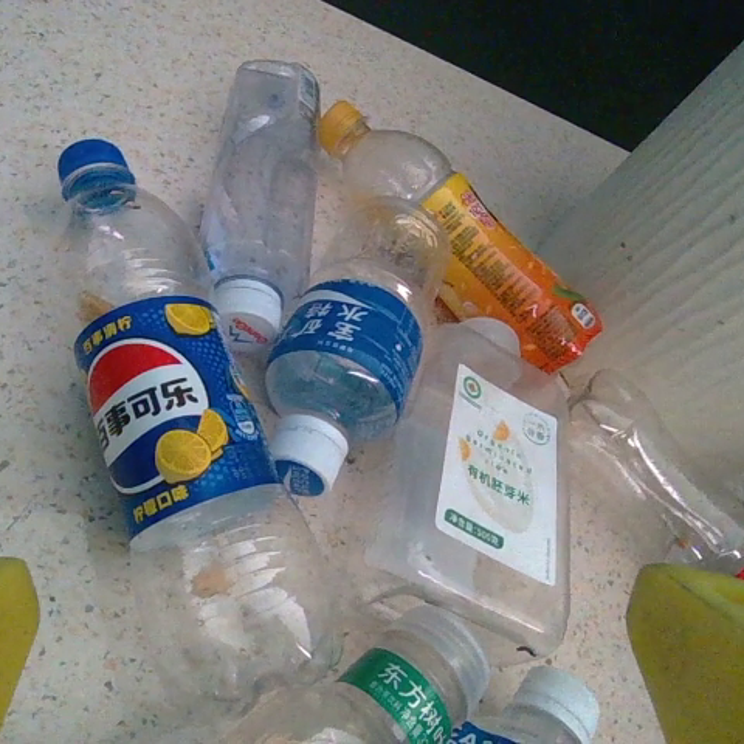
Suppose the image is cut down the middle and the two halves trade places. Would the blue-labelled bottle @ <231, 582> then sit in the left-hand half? no
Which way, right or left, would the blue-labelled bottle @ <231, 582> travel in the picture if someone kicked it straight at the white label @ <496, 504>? right
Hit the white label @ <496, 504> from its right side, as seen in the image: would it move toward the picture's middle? yes
